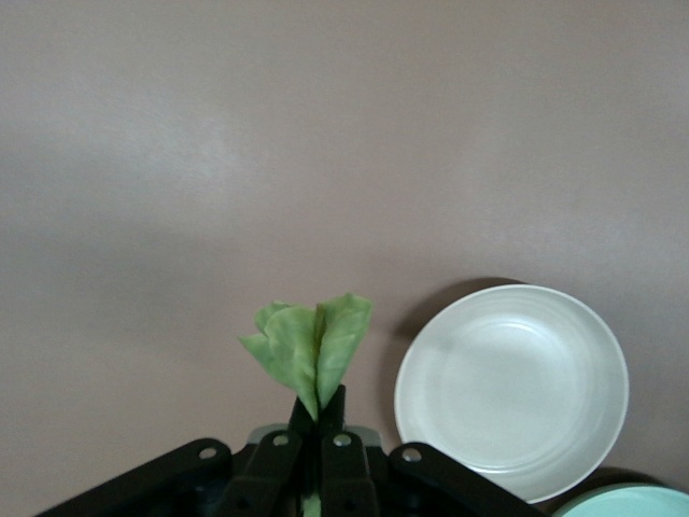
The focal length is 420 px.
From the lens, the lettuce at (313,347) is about 14.1 cm away.
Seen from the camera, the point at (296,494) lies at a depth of 11.3 cm.
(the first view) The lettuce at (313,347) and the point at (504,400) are 29.0 cm apart.
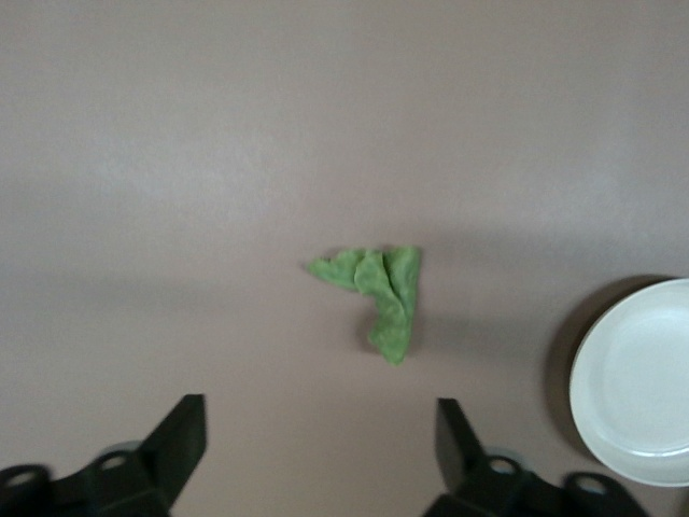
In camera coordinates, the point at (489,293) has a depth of 39.3 cm.
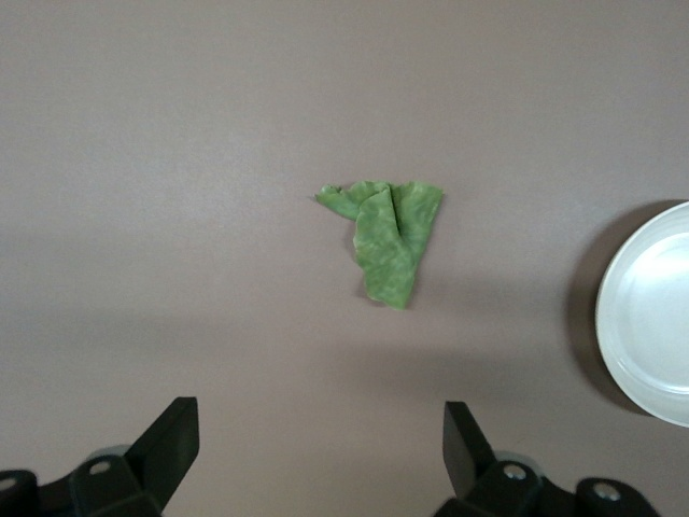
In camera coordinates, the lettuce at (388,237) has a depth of 36.0 cm.
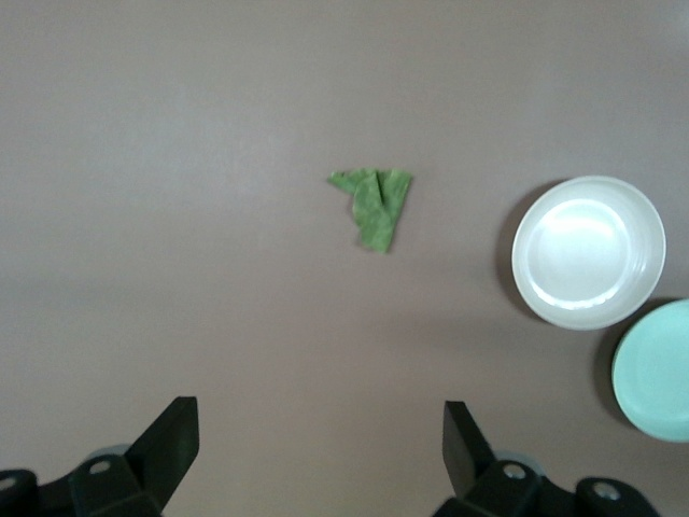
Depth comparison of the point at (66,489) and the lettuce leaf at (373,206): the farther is the lettuce leaf at (373,206).
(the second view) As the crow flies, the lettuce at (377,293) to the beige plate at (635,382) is 26.3 cm.
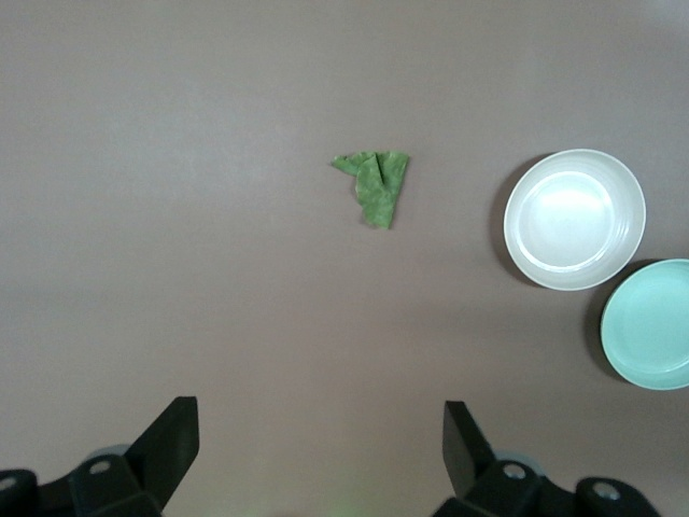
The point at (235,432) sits 66.4 cm from the camera.
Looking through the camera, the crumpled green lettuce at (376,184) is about 59.3 cm away.
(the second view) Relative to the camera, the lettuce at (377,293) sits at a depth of 38.3 cm.
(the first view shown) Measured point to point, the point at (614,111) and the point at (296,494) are 38.4 cm apart.
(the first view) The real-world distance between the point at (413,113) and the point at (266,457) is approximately 30.5 cm.
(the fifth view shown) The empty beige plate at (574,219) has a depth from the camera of 59.7 cm.
